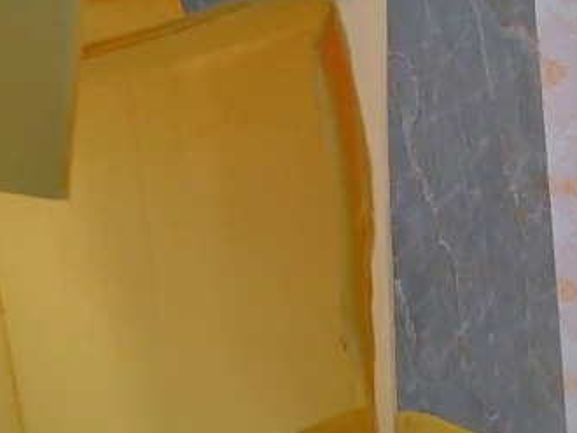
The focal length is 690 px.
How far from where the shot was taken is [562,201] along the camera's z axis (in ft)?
1.339

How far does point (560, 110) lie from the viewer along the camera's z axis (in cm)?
38.9

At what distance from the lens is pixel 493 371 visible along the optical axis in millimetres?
354

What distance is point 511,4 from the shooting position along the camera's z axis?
331 mm

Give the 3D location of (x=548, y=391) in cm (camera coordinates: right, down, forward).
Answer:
(16.1, 11.0, 41.0)

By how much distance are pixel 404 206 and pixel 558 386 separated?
21.7 cm

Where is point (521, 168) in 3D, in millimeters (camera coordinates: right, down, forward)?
(126, -26, 355)

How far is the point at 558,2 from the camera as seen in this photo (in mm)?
365

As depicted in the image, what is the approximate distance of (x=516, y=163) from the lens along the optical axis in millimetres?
351

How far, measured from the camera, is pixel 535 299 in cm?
38.3

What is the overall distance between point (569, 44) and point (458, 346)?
185 mm

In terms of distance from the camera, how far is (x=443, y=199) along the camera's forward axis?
0.304m

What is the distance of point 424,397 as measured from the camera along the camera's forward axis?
1.009ft

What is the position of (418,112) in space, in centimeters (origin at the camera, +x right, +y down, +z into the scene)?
(5.5, -4.4, 28.4)
